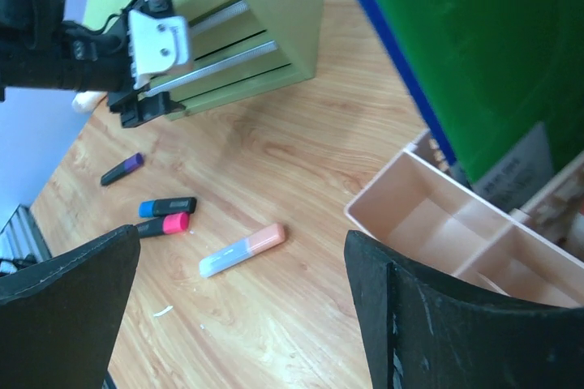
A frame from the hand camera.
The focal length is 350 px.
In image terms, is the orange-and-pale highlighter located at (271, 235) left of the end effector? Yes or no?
no
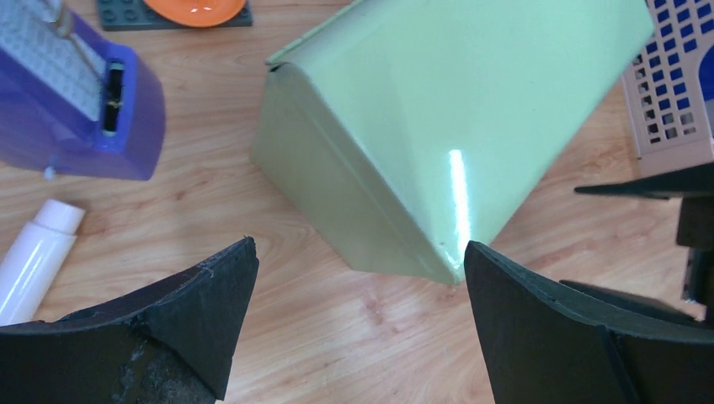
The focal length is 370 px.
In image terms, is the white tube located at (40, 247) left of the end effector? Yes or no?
yes
